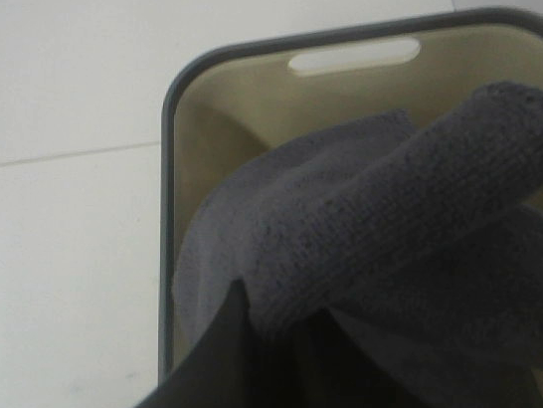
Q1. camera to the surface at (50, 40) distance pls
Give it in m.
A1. About 0.574 m.

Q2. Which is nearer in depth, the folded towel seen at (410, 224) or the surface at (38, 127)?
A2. The folded towel seen at (410, 224).

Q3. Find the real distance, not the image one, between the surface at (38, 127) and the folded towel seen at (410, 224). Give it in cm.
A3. About 53.4 cm.

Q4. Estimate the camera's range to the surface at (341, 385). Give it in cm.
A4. About 7.5 cm.

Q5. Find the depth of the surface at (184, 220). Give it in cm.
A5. About 28.9 cm.

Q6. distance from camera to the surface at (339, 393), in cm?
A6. About 7.3 cm.

